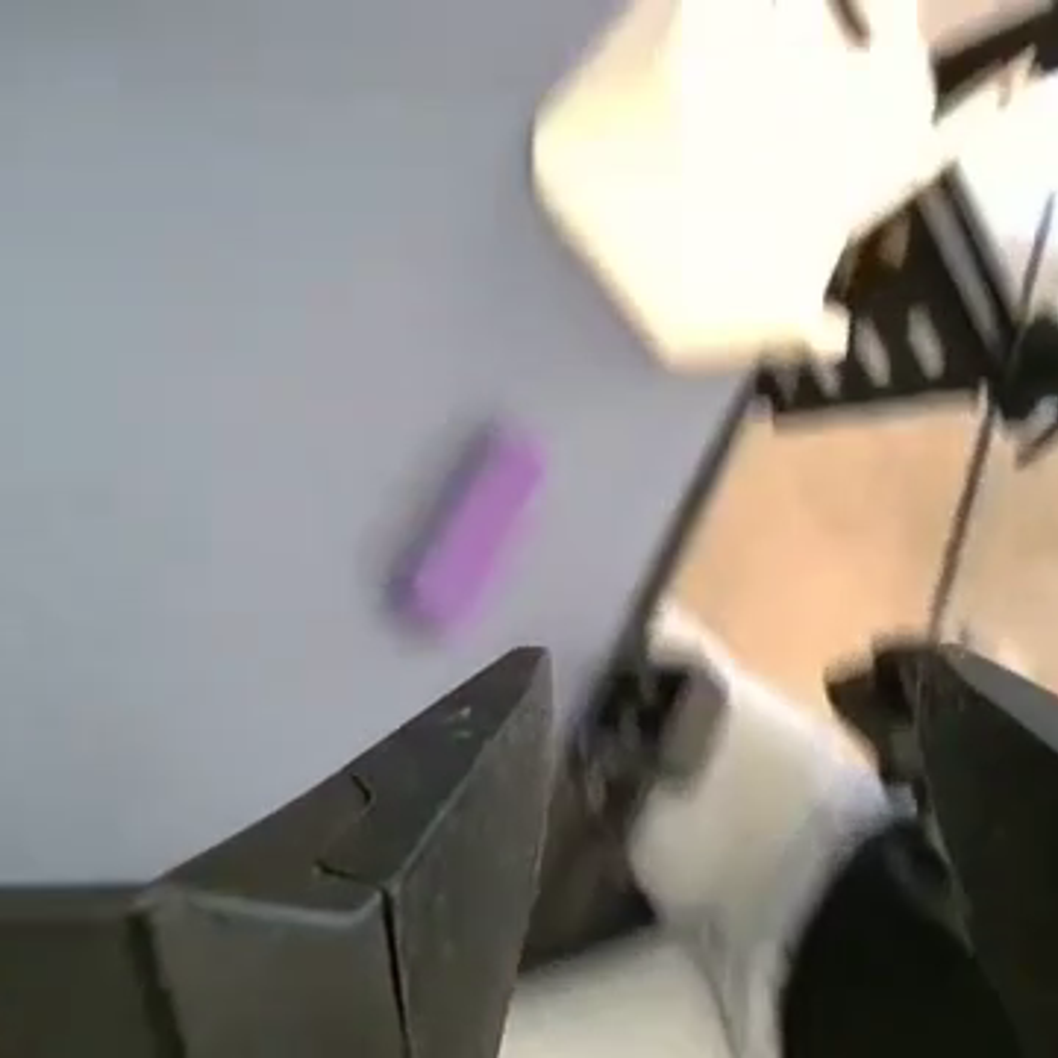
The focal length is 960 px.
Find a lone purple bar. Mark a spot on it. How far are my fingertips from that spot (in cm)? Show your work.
Where the fingertips would meet: at (731, 705), depth ≈ 11.0 cm
Lone purple bar: at (465, 530), depth ≈ 32.5 cm
Ahead = object depth − fingertip depth = 32.5 − 11.0 = 21.5 cm
Right of the fingertips ≈ -7.0 cm
Down from the fingertips ≈ -2.2 cm
Distance = √(ahead² + right² + down²) = √(21.5² + (-7.0)² + (-2.2)²) = 22.7 cm
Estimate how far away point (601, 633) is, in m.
0.392
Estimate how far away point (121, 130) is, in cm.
25.9
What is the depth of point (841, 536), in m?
2.008
